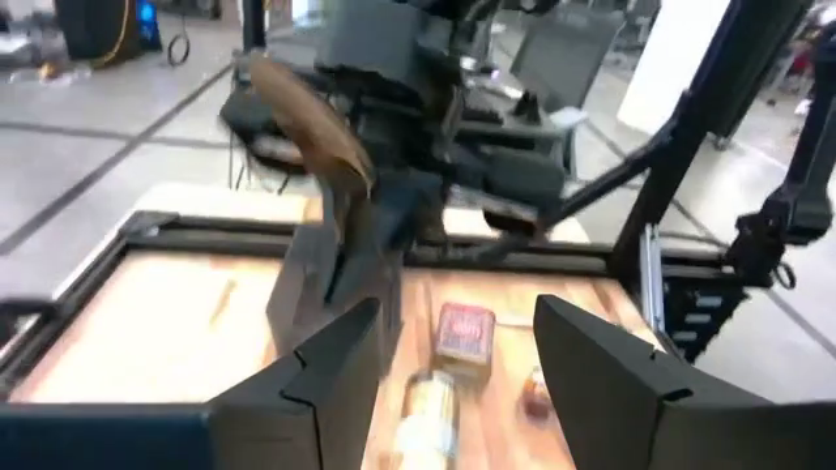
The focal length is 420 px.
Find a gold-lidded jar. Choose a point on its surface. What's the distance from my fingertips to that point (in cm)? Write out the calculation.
Where the fingertips would meet: pixel (460, 312), depth: about 11.0 cm
Gold-lidded jar: pixel (427, 428), depth: about 36.1 cm
Forward = object depth - fingertip depth = 36.1 - 11.0 = 25.1 cm
Right of the fingertips: about -0.5 cm
Down from the fingertips: about 14.4 cm
Total distance = sqrt(forward^2 + right^2 + down^2) = sqrt(25.1^2 + (-0.5)^2 + 14.4^2) = 28.9 cm
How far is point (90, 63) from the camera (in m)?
3.638
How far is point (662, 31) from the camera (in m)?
3.508
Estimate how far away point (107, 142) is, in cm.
264.7
